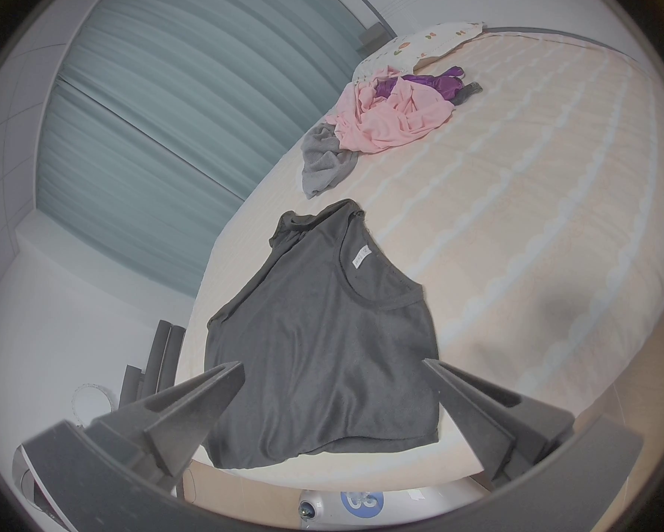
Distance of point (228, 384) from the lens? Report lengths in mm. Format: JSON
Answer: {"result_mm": 74}
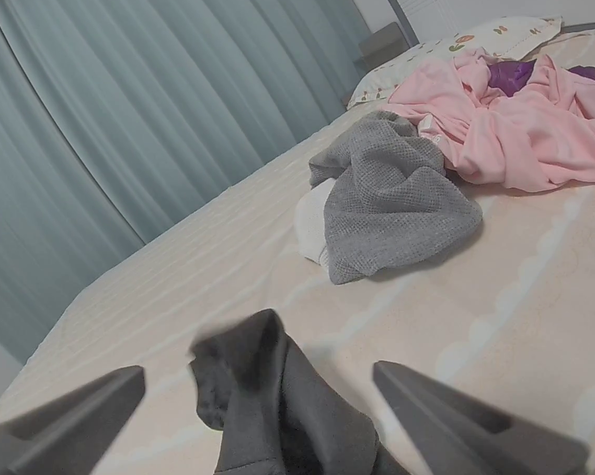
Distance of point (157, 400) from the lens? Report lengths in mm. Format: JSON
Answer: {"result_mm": 221}
